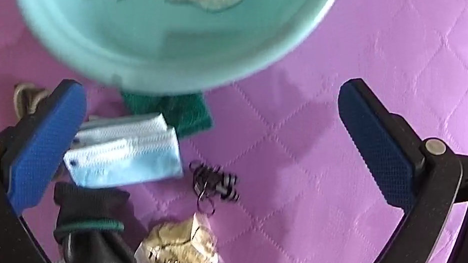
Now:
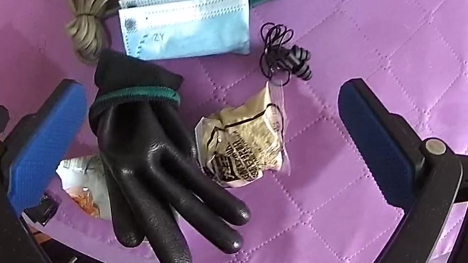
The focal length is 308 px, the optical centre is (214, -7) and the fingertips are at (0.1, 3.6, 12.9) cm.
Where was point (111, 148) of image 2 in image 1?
out of view
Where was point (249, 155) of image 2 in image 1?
out of view
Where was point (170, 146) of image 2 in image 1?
out of view
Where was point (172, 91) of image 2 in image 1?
[115, 221]
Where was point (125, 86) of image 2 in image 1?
[77, 219]
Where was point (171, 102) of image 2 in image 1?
[116, 230]
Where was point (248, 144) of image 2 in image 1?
[180, 260]
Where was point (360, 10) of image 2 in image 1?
[293, 133]
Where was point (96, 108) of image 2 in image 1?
[58, 234]
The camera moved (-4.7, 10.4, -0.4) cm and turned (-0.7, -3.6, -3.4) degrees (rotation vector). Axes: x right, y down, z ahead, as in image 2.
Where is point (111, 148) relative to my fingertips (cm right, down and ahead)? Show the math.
In image 1: out of view, so can't triangulate
Depth by eye ~ 15.5 cm
Right of the camera ~ -6.0 cm
Down from the camera ~ 9.0 cm
Offset = (right, down, depth) - fingertips = (-6.0, 9.0, 15.5) - (0.1, 3.6, 12.9) = (-6.1, 5.4, 2.6) cm
Between the fingers? no
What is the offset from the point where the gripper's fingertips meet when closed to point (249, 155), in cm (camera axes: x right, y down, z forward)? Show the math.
In image 1: out of view, so can't triangulate
Depth by eye ~ 17.1 cm
Right of the camera ~ 2.2 cm
Down from the camera ~ 10.1 cm
Offset = (right, down, depth) - fingertips = (2.2, 10.1, 17.1) - (0.1, 3.6, 12.9) = (2.1, 6.5, 4.2) cm
Between the fingers? no
